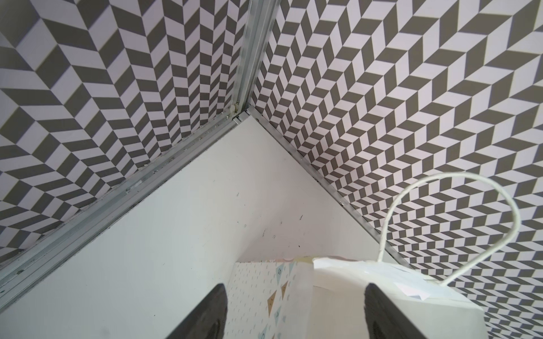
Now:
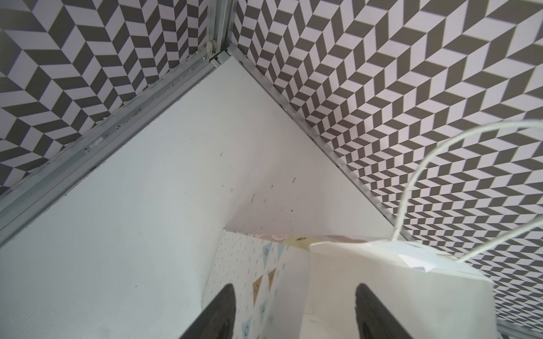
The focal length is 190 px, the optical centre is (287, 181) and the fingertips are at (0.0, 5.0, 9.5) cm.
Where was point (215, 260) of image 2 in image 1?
[229, 290]
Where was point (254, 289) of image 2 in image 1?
[268, 303]
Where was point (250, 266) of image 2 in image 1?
[264, 286]
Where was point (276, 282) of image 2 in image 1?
[288, 291]
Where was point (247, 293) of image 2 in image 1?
[262, 309]
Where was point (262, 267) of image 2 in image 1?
[276, 284]
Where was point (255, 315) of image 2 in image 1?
[270, 323]
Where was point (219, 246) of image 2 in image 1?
[233, 277]
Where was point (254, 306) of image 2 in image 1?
[270, 316]
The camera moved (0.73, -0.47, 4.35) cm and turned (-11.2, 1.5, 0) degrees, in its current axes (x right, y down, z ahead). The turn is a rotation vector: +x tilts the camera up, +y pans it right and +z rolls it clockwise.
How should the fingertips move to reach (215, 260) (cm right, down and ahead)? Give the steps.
Match in image 1: (229, 290)
Lens distortion: small, but non-square pixels can throw off triangulation
Depth by eye: about 30.7 cm
Right of the camera: about -11.8 cm
Down from the camera: about 11.9 cm
From the fingertips = (right, down, depth) - fingertips = (-11.8, 11.9, 30.7) - (0.0, 5.0, 9.5) = (-11.8, 6.9, 21.2) cm
Between the fingers? no
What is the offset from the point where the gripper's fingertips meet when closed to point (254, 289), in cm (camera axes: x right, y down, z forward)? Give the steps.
Match in image 1: (268, 303)
Lens distortion: small
Without the rotation = (268, 303) rotated by (11.2, -1.5, 0) degrees = (265, 256)
Shift in y = 256 - 289 = -33 px
Pixels from centre = 256 - 181 = 75 px
Depth = (focal length * move down - pixels from centre * move ahead) / shift = (190 * (-0.47) - 75 * 4.35) / (-33) = (-89.3 - 326.25) / (-33) = -415.55 / (-33) = 12.6 cm
Right of the camera: about -2.3 cm
Down from the camera: about 6.7 cm
From the fingertips = (right, down, depth) - fingertips = (-2.3, 6.7, 12.6) - (0.0, 5.0, 9.5) = (-2.3, 1.7, 3.1) cm
Between the fingers? no
